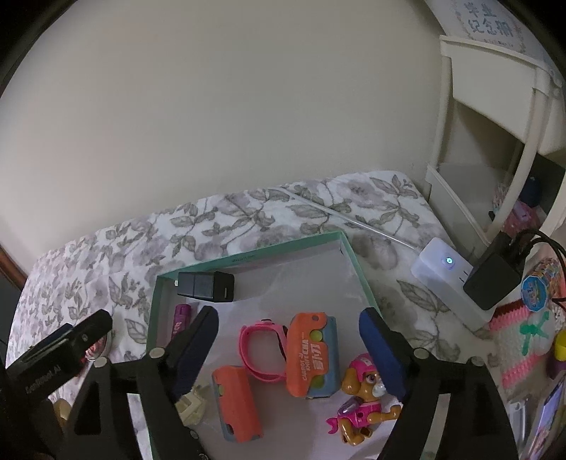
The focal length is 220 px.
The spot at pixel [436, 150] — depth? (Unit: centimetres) Looks like 30.9 cm.
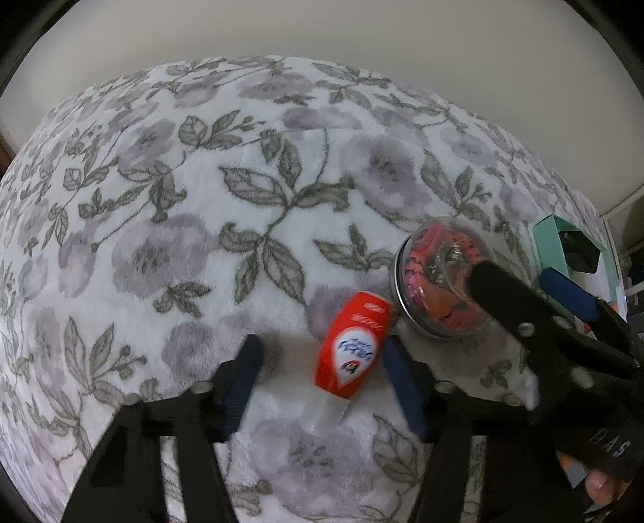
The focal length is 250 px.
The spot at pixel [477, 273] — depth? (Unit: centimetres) Looks like 8.8 cm.
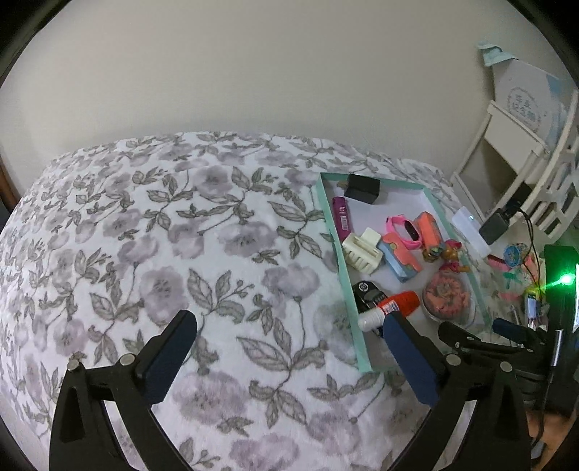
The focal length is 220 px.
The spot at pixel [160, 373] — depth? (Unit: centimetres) Looks like 6.6 cm.
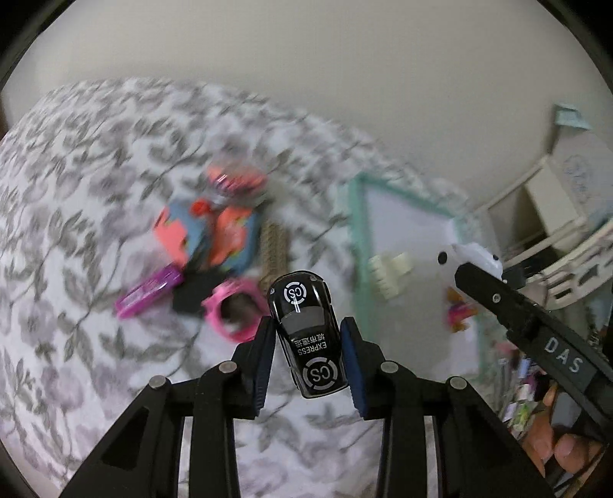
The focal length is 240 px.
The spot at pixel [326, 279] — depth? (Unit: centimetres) Looks like 25.4 cm.
